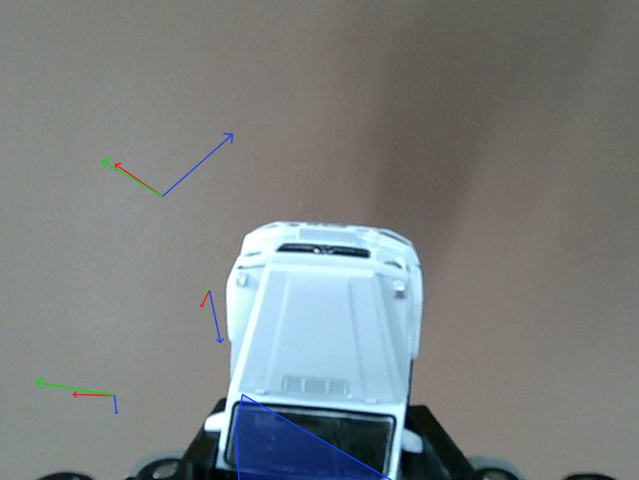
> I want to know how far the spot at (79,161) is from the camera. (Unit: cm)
31.4cm.
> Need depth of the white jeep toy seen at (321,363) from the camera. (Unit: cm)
12.6cm.
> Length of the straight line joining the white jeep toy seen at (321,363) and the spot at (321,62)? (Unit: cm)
22.8cm.
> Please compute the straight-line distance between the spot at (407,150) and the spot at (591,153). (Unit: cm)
12.8cm.
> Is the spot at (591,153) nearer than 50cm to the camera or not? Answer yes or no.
Yes.
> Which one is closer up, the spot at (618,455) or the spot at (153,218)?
The spot at (153,218).
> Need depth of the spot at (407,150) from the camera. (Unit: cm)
32.5cm.
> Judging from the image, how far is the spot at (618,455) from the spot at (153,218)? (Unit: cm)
39.4cm.
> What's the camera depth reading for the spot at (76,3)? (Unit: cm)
29.4cm.
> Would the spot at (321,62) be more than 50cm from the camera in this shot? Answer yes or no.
No.
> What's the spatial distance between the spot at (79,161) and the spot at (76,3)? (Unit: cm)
8.7cm.
